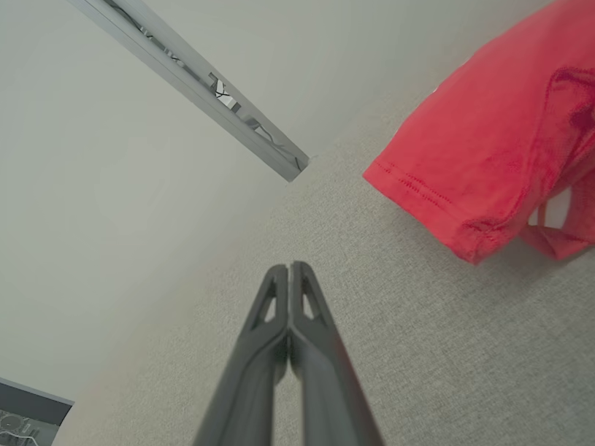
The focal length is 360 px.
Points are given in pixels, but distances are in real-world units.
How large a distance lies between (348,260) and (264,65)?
14.80 inches

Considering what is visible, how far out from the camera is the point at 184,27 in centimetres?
48.8

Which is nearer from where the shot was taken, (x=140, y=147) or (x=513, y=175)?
(x=513, y=175)

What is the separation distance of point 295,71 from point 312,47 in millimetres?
44

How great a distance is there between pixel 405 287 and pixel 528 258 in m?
0.07

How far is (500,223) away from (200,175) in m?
0.52

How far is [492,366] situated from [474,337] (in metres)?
0.02

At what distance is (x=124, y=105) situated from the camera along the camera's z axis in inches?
20.51

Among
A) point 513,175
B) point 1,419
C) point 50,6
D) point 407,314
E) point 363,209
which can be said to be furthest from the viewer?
point 1,419

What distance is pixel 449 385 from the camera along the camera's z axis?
18.6 cm

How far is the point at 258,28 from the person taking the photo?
508mm

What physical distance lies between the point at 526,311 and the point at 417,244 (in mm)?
80

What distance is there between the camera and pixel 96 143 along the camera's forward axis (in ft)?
1.77

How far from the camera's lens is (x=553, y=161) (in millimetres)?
140

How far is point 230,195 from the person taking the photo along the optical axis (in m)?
0.64

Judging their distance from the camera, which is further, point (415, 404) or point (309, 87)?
point (309, 87)

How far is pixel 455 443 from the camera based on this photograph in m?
0.17

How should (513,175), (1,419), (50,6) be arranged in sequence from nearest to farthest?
(513,175) < (50,6) < (1,419)

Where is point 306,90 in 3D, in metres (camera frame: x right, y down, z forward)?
(0.013, -0.212, 0.568)

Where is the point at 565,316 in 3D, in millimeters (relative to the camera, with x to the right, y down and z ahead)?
(122, 43, 166)

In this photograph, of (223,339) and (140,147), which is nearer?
(223,339)

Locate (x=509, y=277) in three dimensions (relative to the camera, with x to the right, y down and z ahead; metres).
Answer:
(0.111, 0.028, 0.192)

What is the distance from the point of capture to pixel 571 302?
16.7 centimetres
